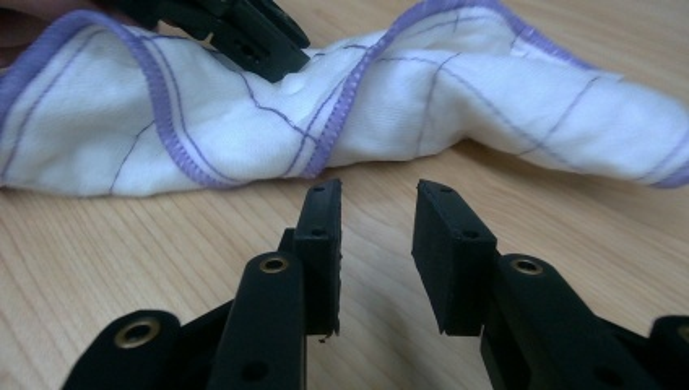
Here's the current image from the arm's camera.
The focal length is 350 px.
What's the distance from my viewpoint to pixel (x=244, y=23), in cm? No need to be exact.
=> 15cm
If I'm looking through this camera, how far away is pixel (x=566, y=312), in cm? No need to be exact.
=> 6cm
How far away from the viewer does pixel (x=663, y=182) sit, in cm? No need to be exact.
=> 13cm
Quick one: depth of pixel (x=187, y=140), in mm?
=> 147mm
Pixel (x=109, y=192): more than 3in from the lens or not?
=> yes
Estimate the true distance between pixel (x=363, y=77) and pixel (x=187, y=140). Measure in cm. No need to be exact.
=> 8cm
